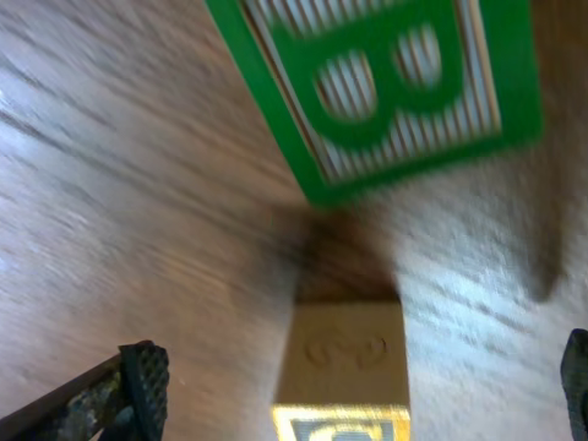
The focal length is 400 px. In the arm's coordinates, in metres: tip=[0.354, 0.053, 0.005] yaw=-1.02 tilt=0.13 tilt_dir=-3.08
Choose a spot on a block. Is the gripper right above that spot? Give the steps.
Block: at (342, 397)
Where the gripper would land: (348, 362)
Gap right in the image ≈ 0.000 m
Gap up in the image ≈ 0.006 m (measured in the arm's xy plane; from this camera angle, the point appears below the landing spot)
Image right, in the arm's axes = (cos(yaw), sin(yaw)) = (cos(-1.02), sin(-1.02)) = (0.523, -0.852)
Image up, in the arm's axes = (-sin(yaw), cos(yaw)) = (0.852, 0.523)
Move = gap right · image right + gap up · image up = 0.000 · (0.523, -0.852) + 0.006 · (0.852, 0.523) = (0.005, 0.003) m
Goal = tip + move = (0.354, 0.053) + (0.005, 0.003) = (0.359, 0.056) m
Distance to move = √(0.005² + 0.003²) = 0.006 m
Lined up (within 0.02 m)? 0.006 < 0.02, so yes
